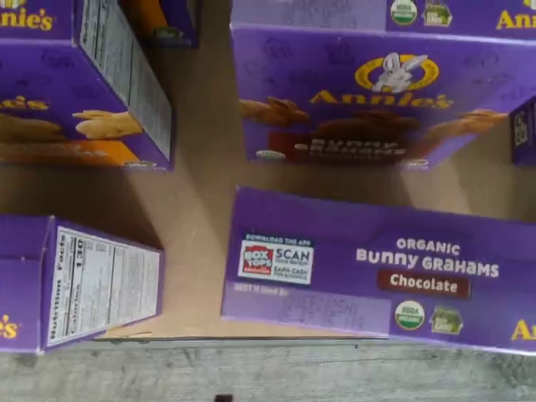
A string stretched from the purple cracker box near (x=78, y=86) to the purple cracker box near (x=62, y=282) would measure 9.1 centimeters.
